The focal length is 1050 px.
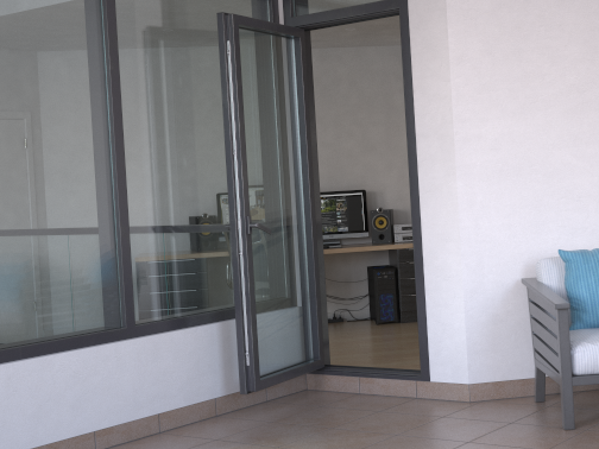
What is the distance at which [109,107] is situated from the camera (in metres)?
5.40

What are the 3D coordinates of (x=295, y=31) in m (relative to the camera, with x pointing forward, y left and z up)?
(6.13, 0.02, 1.12)

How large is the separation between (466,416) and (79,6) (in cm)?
280

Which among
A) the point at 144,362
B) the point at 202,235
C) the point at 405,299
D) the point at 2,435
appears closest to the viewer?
the point at 2,435

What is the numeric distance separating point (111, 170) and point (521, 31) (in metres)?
2.28

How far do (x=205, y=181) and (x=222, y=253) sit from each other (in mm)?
421

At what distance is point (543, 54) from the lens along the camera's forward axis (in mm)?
5611

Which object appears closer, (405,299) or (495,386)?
(495,386)

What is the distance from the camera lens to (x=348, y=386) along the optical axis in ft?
20.2

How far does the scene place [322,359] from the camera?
20.5 ft

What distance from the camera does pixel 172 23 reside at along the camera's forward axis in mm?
5739

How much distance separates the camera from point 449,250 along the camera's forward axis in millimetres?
5651

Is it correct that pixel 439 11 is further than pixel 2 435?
Yes

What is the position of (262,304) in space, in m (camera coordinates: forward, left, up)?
(5.82, 0.20, -0.44)

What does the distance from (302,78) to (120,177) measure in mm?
1344

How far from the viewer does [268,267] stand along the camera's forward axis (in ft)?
19.3

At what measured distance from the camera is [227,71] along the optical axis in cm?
562

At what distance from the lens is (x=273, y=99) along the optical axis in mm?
6000

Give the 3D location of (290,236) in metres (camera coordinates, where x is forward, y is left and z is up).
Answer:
(6.10, 0.05, -0.07)

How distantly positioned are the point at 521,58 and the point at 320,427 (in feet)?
7.28

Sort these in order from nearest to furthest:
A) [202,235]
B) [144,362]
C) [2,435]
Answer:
[2,435], [144,362], [202,235]

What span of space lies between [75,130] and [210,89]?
3.14 ft

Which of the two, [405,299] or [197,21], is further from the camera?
[405,299]
